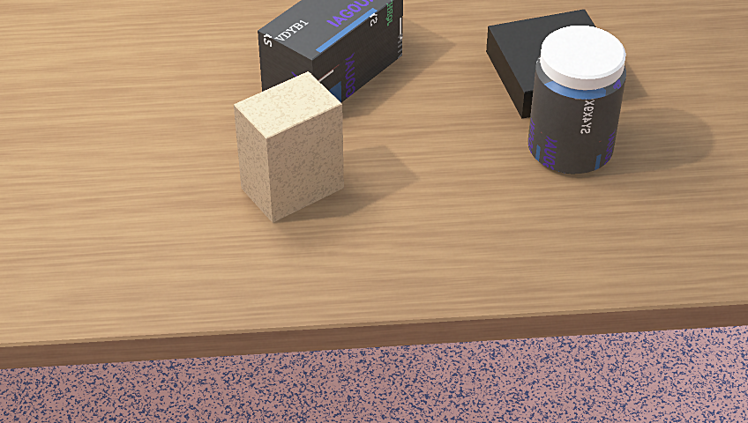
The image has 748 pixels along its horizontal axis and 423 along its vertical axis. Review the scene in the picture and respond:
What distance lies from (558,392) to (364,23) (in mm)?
731

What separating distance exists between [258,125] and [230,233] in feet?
0.329

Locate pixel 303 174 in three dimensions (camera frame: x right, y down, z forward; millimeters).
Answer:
(-56, -29, 1111)

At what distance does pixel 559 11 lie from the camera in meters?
1.319

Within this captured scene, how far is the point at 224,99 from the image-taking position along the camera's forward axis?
1231 mm

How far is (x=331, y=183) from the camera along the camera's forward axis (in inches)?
44.83

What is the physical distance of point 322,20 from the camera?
1.193 meters

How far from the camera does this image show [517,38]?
1242mm

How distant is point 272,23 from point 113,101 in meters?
0.160

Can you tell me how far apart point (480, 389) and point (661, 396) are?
0.227 m

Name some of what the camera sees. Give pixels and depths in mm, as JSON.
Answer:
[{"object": "jar", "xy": [577, 99], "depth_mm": 1100}]

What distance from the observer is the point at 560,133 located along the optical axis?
1.130m

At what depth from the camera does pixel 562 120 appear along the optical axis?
3.673ft

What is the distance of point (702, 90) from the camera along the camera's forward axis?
4.068 ft

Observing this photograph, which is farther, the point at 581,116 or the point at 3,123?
the point at 3,123

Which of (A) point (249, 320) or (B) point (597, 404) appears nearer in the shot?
(A) point (249, 320)

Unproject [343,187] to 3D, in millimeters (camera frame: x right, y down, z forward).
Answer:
(-25, -20, 1151)
